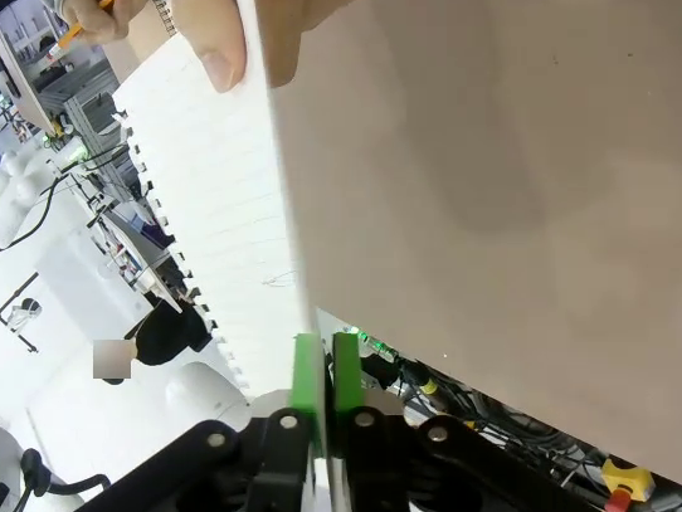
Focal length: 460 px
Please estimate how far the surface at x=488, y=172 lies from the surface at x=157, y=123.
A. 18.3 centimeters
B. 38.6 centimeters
A

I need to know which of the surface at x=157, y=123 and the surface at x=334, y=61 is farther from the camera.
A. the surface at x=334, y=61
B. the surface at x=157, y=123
A

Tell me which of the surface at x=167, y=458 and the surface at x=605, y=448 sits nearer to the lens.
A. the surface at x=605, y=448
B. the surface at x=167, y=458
B

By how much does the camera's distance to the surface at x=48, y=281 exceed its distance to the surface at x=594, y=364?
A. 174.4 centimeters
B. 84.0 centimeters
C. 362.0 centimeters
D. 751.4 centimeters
A

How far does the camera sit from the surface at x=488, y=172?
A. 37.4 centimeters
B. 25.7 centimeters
B

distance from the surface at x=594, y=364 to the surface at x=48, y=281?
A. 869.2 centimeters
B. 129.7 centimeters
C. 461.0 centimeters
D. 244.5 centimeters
D

